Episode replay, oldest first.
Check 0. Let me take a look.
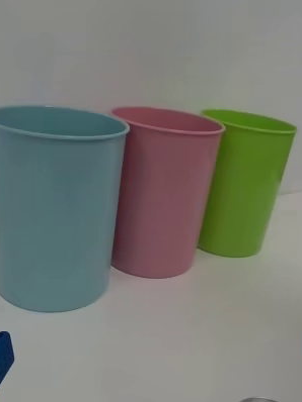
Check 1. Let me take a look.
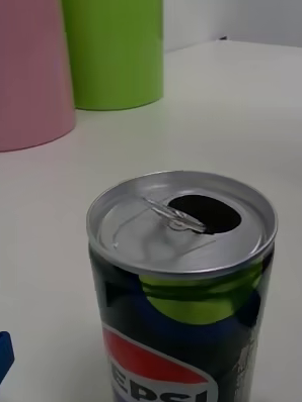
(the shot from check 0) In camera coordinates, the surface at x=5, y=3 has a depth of fifty-one centimetres.
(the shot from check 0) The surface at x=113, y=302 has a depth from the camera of fifty-two centimetres.
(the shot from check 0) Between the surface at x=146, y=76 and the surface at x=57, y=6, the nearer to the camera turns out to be the surface at x=57, y=6.
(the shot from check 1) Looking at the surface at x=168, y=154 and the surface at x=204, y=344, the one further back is the surface at x=168, y=154.
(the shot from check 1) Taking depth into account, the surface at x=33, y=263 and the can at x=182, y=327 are eighteen centimetres apart.
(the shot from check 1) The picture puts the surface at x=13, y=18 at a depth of thirty-seven centimetres.
